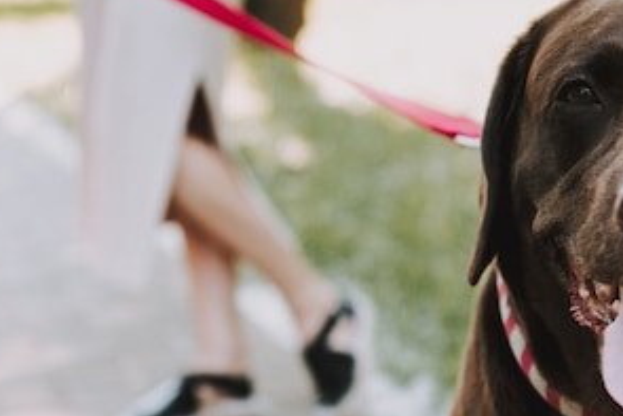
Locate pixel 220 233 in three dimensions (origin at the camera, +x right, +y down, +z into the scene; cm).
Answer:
(-26, 7, 430)

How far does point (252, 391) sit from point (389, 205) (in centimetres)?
301

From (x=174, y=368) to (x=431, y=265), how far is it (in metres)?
1.39

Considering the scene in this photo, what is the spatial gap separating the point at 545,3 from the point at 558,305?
1778cm

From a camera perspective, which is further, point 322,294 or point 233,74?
point 233,74

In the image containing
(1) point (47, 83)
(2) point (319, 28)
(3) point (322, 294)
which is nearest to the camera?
(3) point (322, 294)

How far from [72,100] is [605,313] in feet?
31.0

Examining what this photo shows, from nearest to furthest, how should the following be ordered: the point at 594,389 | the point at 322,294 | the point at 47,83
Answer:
the point at 594,389 < the point at 322,294 < the point at 47,83

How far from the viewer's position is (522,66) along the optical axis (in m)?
2.42

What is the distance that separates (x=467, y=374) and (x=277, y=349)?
2.83 meters

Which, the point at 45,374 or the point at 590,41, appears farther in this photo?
the point at 45,374

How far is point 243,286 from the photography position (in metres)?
6.14

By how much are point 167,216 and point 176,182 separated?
144 mm

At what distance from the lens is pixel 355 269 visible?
6181 millimetres

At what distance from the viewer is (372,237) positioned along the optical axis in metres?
6.67

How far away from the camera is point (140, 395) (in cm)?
486

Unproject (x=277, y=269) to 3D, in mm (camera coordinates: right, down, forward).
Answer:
(-97, 176, 4357)

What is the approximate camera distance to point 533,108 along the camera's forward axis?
232cm

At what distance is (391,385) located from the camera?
4.86 meters

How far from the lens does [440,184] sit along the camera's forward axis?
783 cm

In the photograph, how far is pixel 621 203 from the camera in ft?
6.43

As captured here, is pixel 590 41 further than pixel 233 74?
No

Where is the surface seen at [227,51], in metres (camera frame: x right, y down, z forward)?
(-0.24, -0.44, 4.32)
